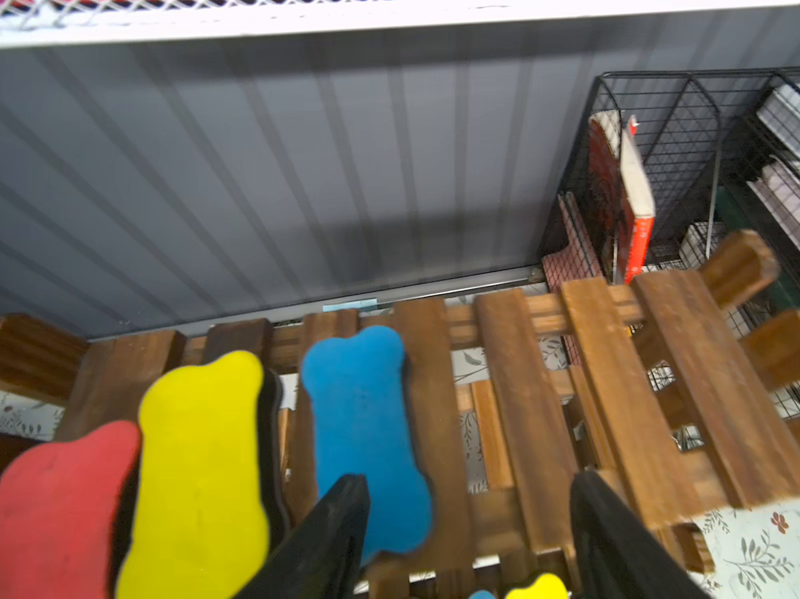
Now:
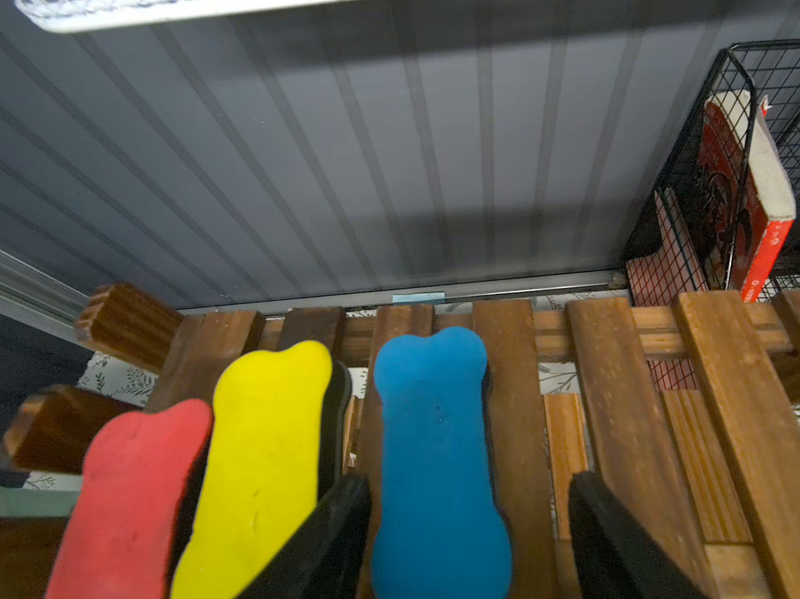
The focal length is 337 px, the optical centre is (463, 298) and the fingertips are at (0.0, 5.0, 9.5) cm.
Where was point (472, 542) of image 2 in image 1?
[395, 494]
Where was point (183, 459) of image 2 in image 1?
[112, 479]
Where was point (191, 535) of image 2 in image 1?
[131, 545]
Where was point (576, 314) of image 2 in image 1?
[481, 305]
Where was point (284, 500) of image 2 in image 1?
[227, 496]
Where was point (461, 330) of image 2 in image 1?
[380, 328]
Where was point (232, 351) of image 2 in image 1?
[151, 372]
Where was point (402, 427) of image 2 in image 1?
[332, 417]
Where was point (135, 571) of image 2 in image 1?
[72, 591]
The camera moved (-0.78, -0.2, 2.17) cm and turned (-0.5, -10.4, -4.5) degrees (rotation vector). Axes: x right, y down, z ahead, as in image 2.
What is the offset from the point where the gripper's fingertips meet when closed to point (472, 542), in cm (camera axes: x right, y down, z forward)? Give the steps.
Same point in image 1: (395, 494)
Lens distortion: small
With the camera's turn undone = (395, 494) rotated by (0.5, 10.4, 4.5) degrees = (443, 482)
Disparity in y = 482 - 542 = -60 px
Pixels from centre = 482 - 298 = 184 px
Depth = (focal length · move down - pixels from centre · move ahead) / disparity = (337 · (-0.2) - 184 · 2.17) / (-60) = (-67.4 - 399.28) / (-60) = -466.68 / (-60) = 7.8 cm
Right of the camera ≈ 0.2 cm
Down from the camera ≈ 5.3 cm
From the fingertips = (right, down, depth) - fingertips = (0.2, 5.3, 7.8) - (0.0, 5.0, 9.5) = (0.2, 0.3, -1.7) cm
Between the fingers? yes
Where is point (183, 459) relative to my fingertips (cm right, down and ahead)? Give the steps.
Same point in image 1: (112, 479)
Lens distortion: small
With the camera's turn undone = (112, 479) rotated by (0.5, 10.4, 4.5) degrees = (211, 427)
Disparity in y = 427 - 459 = -32 px
Pixels from centre = 427 - 298 = 129 px
Depth = (focal length · move down - pixels from centre · move ahead) / disparity = (337 · (-0.2) - 129 · 2.17) / (-32) = (-67.4 - 279.93) / (-32) = -347.33 / (-32) = 10.9 cm
Right of the camera ≈ -9.1 cm
Down from the camera ≈ 4.9 cm
From the fingertips = (right, down, depth) - fingertips = (-9.1, 4.9, 10.9) - (0.0, 5.0, 9.5) = (-9.1, -0.1, 1.4) cm
Between the fingers? no
